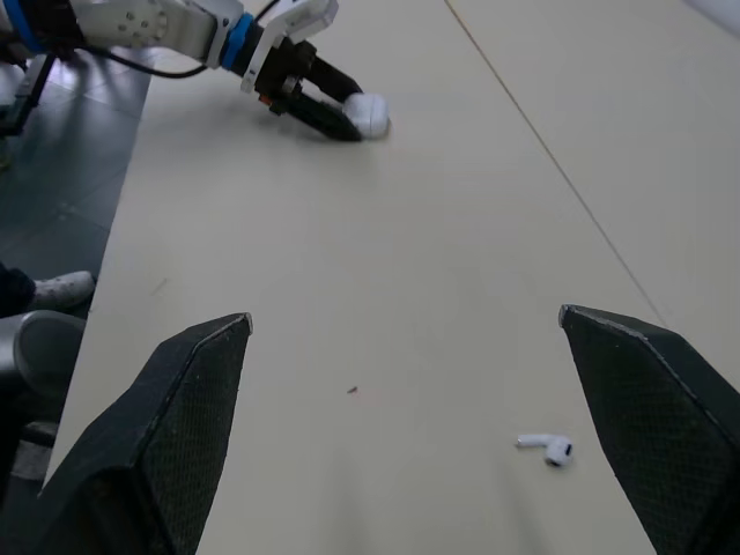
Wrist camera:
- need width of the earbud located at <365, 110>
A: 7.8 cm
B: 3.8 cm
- B
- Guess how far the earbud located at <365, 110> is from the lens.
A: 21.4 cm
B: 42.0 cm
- B
